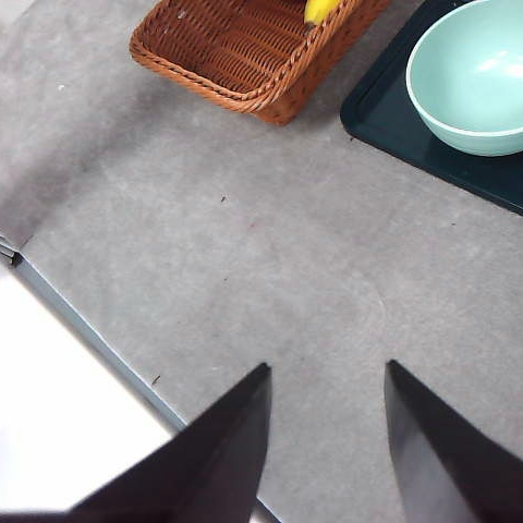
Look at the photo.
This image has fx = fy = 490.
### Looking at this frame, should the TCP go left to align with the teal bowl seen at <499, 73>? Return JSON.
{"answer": false}

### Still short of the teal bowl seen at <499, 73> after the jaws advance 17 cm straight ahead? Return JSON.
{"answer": true}

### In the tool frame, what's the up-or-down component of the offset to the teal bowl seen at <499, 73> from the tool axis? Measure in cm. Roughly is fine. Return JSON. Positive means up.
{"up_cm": 7}

